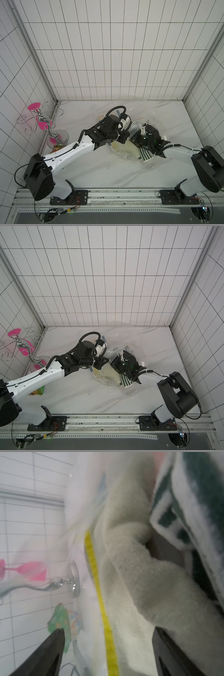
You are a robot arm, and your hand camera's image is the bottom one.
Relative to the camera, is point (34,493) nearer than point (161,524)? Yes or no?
No.

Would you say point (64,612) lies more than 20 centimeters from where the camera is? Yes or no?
Yes.

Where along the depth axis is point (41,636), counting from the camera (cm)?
Somewhere near 59.7 centimeters.

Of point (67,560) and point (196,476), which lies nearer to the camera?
Point (196,476) is the nearer one.

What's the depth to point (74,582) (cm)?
The camera is 53.2 centimeters from point (74,582).

